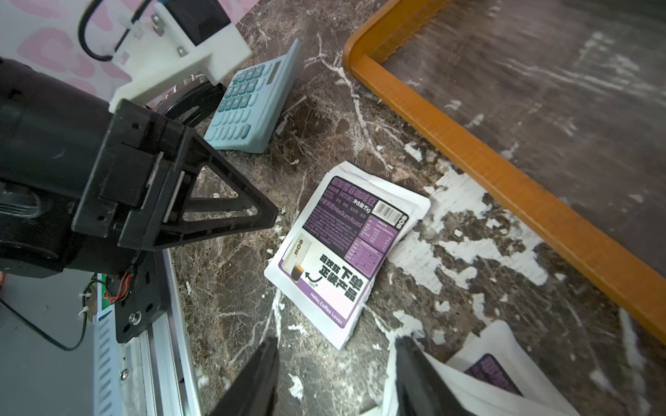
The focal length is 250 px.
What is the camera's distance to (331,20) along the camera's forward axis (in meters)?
0.332

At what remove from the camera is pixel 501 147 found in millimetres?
187

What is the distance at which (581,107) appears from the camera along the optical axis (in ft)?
0.569

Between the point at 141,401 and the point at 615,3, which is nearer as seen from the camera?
the point at 615,3

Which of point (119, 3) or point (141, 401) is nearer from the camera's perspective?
point (141, 401)

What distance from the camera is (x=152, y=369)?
9.79 inches

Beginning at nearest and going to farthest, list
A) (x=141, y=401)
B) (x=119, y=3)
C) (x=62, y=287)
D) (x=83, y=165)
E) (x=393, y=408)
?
(x=83, y=165)
(x=393, y=408)
(x=141, y=401)
(x=62, y=287)
(x=119, y=3)

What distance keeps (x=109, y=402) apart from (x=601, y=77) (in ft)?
1.657

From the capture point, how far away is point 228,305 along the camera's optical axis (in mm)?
240

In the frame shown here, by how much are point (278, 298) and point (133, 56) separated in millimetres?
188

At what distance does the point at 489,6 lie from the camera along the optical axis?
23.3 cm

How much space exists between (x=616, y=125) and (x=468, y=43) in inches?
5.08

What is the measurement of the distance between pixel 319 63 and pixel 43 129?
26.5cm

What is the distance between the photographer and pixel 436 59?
23.7 cm

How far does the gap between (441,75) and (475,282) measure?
6.82 inches

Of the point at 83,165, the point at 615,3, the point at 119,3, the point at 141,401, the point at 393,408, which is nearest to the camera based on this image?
the point at 83,165

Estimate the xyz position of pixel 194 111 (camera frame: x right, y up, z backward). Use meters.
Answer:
(-0.202, 0.132, -0.365)

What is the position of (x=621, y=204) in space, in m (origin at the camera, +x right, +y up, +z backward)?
(0.173, 0.002, -0.147)

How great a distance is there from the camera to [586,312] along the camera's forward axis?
13.8 cm

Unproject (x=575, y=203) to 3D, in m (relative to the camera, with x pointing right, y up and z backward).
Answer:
(0.154, 0.003, -0.156)

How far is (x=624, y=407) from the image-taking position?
0.121m

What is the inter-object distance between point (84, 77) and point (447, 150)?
589mm

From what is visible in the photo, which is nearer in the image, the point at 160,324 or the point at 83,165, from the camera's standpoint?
the point at 83,165
